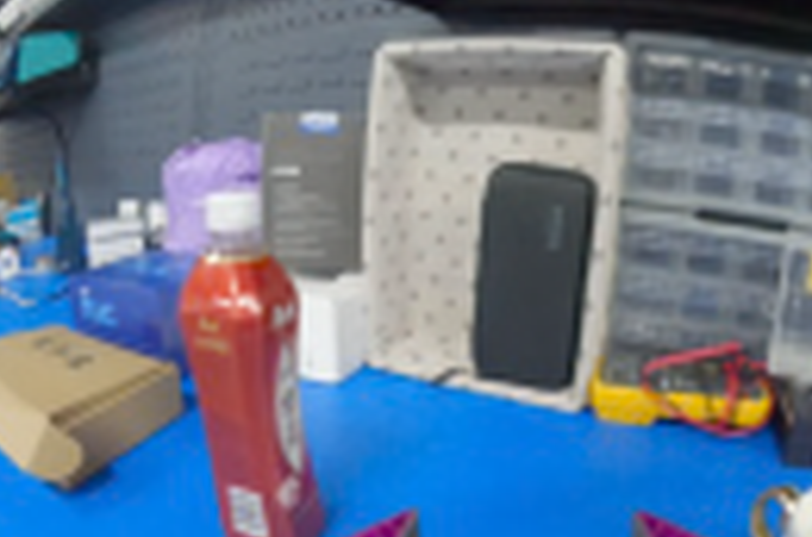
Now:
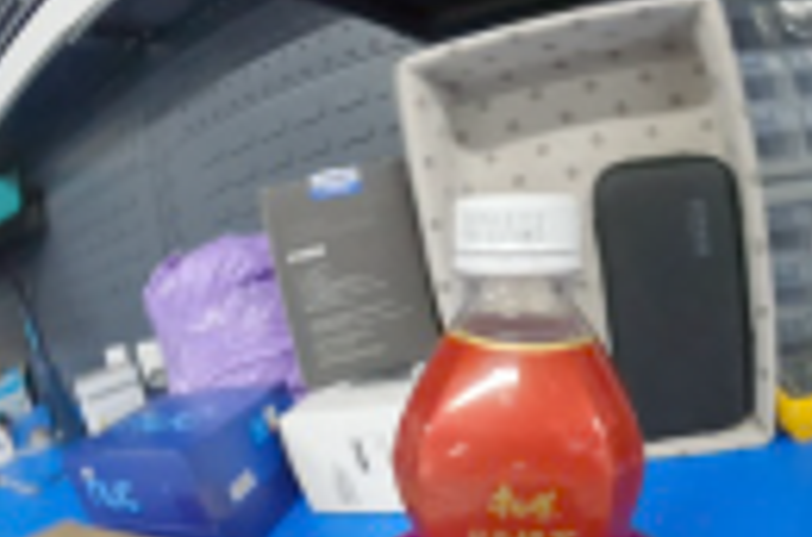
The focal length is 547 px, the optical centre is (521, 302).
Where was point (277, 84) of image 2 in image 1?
[315, 19]
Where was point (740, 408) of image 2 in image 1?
[561, 377]
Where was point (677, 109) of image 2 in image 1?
[585, 130]
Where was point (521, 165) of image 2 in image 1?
[457, 143]
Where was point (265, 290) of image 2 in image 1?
[253, 188]
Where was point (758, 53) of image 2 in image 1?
[673, 99]
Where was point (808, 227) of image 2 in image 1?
[678, 254]
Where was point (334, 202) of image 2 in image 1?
[315, 137]
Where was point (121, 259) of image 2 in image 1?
[154, 128]
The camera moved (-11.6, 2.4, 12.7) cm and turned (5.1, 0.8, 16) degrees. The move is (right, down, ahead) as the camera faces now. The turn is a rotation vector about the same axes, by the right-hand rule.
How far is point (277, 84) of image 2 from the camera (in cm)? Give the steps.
In image 1: (315, 19)
Lens distortion: too large to triangulate
Depth by eye ≈ 70.2 cm
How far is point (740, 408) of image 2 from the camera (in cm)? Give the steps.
In image 1: (561, 377)
Lens distortion: too large to triangulate
Depth by eye ≈ 40.0 cm
